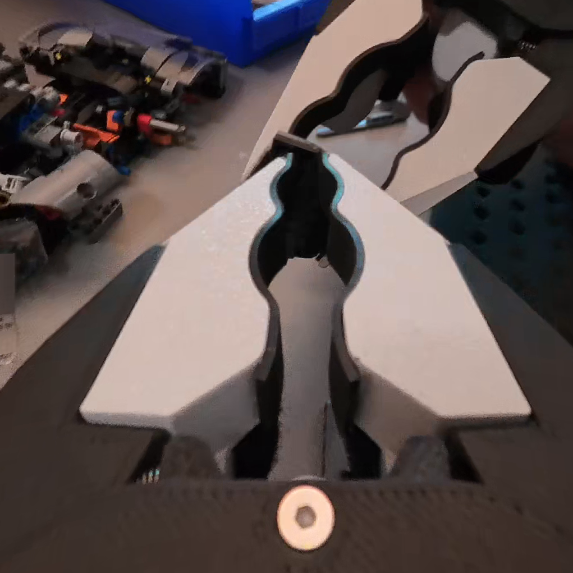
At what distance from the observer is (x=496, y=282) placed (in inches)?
3.34

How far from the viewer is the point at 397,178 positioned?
151 millimetres

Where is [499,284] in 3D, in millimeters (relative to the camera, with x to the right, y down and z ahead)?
(40, -1, 84)

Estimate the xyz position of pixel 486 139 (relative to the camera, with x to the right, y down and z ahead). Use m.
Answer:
(0.069, -0.051, 0.144)

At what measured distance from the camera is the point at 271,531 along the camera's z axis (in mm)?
54

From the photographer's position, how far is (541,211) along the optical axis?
0.902 ft

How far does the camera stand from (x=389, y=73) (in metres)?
0.174

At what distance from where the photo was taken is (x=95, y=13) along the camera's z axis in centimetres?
40.5

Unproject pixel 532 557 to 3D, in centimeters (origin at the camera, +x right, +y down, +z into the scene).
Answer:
(2.5, 2.7, 5.1)

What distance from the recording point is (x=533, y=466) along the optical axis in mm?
61

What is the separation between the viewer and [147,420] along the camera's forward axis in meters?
0.069

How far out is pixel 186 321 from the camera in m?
0.081
